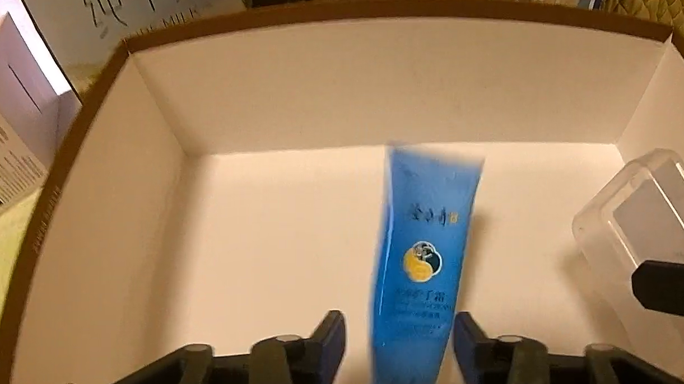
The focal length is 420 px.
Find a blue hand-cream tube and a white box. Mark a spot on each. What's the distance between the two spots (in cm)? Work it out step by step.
Blue hand-cream tube: at (429, 195), depth ≈ 16.8 cm
White box: at (211, 197), depth ≈ 27.2 cm
Gap across the image ≈ 14.4 cm
Depth gap = 27.2 - 16.8 = 10.4 cm
Total distance = √(gap across the image² + depth gap²) = √(14.4² + 10.4²) = 17.8 cm
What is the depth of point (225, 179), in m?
0.279
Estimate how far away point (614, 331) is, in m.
0.222
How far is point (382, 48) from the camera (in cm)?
22.1
